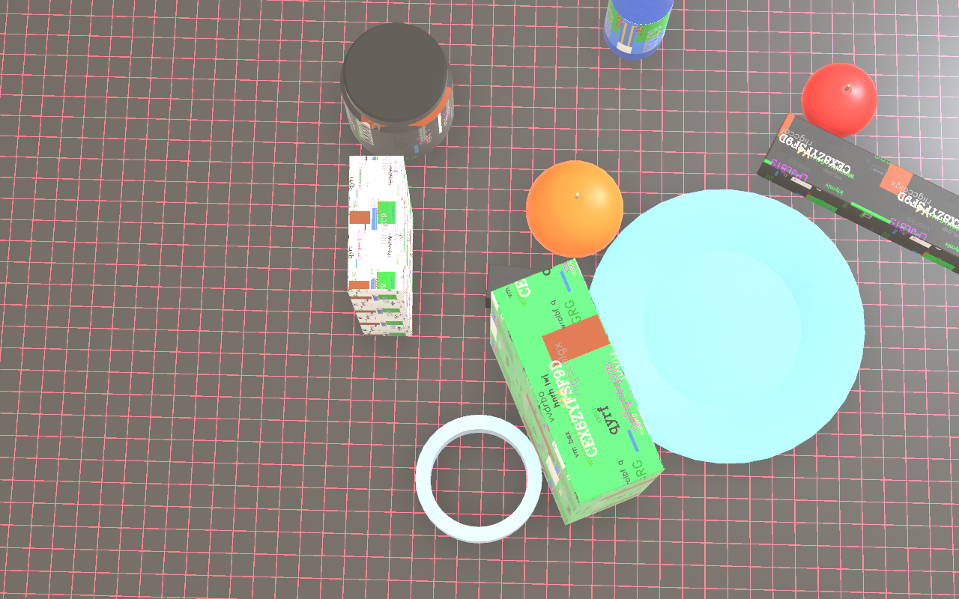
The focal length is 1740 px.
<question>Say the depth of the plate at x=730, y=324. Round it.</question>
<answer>I'd estimate 139 cm.</answer>
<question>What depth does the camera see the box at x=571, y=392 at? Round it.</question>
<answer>Maybe 118 cm.</answer>
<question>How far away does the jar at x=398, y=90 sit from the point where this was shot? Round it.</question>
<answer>133 cm or so.</answer>
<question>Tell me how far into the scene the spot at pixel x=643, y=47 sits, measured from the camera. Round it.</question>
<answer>About 141 cm.</answer>
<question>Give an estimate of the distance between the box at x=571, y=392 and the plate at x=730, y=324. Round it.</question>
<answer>My estimate is 26 cm.</answer>
